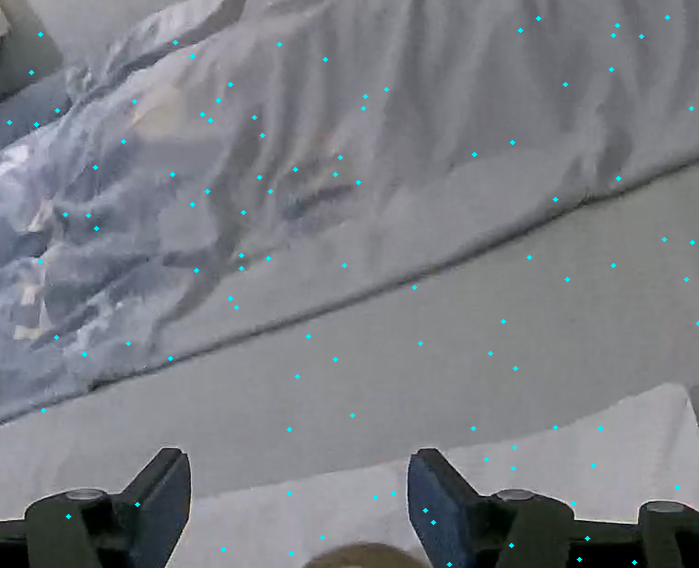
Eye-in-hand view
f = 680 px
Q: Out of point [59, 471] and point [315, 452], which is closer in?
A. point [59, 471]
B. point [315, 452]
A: B
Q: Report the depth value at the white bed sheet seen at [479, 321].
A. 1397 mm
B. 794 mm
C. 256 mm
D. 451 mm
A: D
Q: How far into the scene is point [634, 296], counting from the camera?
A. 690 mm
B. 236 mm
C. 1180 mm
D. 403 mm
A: D
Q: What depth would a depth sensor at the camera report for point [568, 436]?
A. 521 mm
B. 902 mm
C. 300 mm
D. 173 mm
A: C
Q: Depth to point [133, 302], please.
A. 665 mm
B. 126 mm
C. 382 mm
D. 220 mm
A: A
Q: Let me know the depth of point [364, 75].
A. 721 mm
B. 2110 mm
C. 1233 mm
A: A
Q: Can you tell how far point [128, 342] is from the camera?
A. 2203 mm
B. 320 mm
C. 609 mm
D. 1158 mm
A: C
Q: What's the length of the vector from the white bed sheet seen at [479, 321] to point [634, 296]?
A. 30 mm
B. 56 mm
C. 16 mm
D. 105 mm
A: D
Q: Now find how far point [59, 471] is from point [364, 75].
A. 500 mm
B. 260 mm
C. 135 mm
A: A
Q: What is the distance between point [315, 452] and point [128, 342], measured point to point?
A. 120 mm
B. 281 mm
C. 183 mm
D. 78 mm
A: B
